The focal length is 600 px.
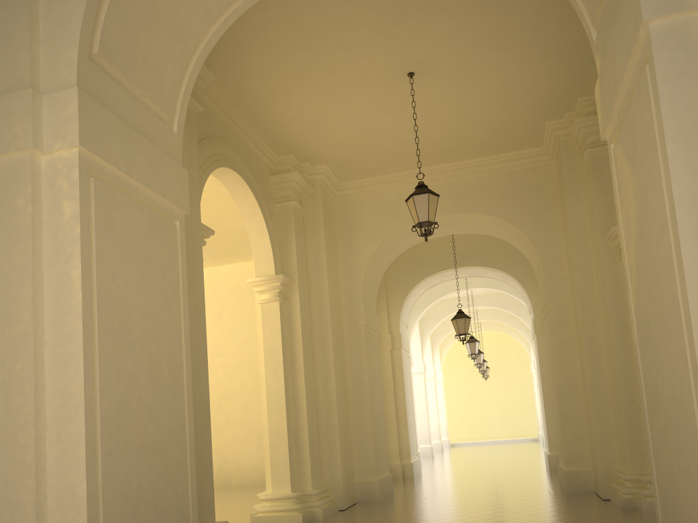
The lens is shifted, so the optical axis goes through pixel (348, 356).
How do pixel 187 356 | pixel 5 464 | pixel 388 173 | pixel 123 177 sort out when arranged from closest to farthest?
pixel 5 464, pixel 123 177, pixel 187 356, pixel 388 173

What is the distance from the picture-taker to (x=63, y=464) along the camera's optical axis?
153 inches

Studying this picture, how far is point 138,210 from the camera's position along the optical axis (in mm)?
4723

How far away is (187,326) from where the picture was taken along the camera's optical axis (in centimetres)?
530

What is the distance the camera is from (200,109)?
7.57 metres

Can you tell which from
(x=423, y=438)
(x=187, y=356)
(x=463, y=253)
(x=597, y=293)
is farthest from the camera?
(x=423, y=438)

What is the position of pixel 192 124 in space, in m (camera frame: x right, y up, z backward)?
(-1.95, 2.89, -7.44)

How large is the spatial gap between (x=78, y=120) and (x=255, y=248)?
6.45m

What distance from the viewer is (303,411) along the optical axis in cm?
1058

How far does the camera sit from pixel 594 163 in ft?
31.8

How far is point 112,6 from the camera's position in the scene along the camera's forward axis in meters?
4.42

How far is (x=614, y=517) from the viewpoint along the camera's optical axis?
8.34 m

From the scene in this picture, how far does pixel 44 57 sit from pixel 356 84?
5558 mm

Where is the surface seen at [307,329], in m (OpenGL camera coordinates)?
(-0.78, 0.51, -11.06)

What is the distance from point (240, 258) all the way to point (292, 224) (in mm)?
7057

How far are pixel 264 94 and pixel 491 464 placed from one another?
13.7 meters

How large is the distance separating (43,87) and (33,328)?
1747 mm

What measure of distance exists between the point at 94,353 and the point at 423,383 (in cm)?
2191

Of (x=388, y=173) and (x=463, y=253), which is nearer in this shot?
(x=388, y=173)

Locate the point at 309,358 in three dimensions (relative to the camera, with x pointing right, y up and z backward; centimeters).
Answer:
(-74, -3, -1101)

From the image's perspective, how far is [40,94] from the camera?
4.15 metres

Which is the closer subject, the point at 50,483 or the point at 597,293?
the point at 50,483

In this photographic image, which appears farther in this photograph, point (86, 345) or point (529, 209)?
point (529, 209)
